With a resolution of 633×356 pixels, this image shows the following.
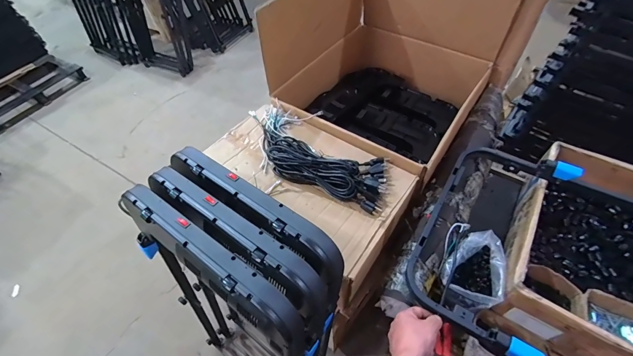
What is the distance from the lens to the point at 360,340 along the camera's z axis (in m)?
1.33

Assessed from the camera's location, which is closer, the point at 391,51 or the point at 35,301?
the point at 391,51

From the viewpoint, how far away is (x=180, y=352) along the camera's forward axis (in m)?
1.41

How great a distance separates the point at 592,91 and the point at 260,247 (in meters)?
1.75

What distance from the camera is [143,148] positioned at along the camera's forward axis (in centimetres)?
221.3

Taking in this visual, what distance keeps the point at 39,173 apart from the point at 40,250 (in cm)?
68.7

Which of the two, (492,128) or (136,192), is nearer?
(136,192)

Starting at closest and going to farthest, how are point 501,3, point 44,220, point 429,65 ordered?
point 501,3 < point 429,65 < point 44,220

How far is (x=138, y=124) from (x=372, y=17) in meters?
2.02

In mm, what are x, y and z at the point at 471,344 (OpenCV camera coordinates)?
(365, 392, 719)

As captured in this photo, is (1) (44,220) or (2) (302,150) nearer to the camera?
(2) (302,150)

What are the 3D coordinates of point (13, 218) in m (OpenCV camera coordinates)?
(-1.890, 0.250, 1.900)

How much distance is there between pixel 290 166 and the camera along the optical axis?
2.661ft

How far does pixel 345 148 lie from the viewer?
34.79 inches

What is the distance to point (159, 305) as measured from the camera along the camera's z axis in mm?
1465

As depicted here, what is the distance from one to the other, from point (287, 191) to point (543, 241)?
749 mm

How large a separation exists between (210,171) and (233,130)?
0.30 metres

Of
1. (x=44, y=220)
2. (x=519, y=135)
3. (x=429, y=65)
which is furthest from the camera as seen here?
(x=44, y=220)

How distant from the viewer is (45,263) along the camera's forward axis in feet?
5.60

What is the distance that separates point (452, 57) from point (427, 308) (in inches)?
35.21

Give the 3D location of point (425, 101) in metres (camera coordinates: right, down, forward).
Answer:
(0.426, -0.300, 1.193)

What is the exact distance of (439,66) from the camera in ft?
3.83

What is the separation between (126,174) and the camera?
2079 mm
